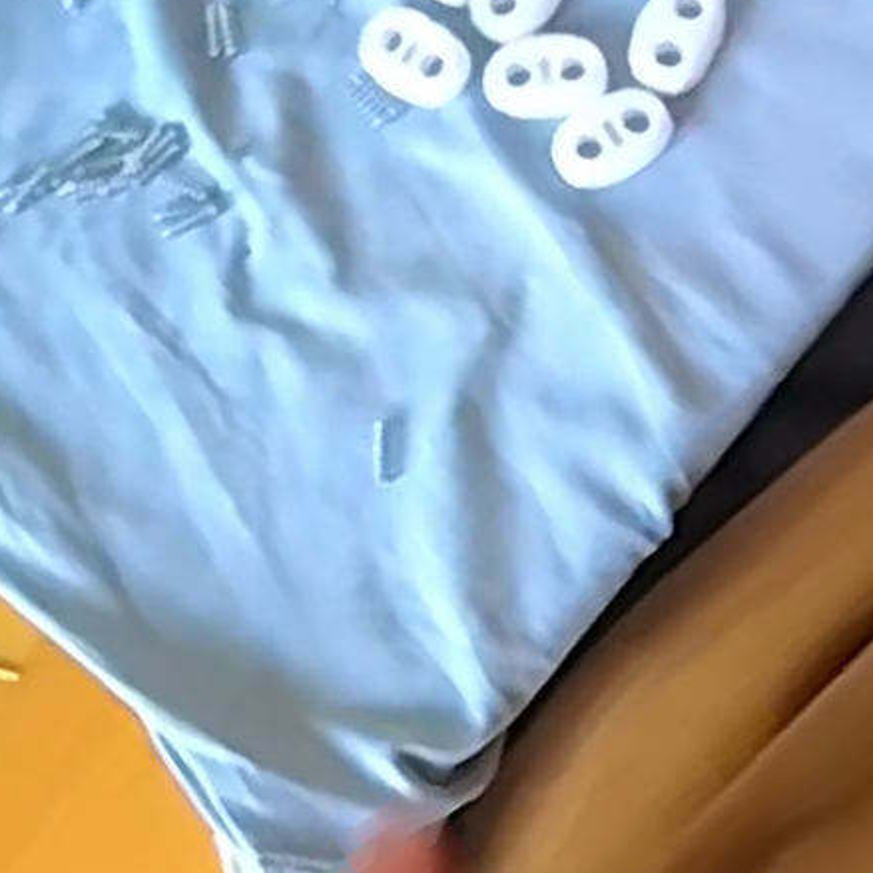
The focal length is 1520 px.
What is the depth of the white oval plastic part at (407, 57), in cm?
28.6
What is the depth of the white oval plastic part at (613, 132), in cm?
27.9
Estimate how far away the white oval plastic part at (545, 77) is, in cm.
28.1
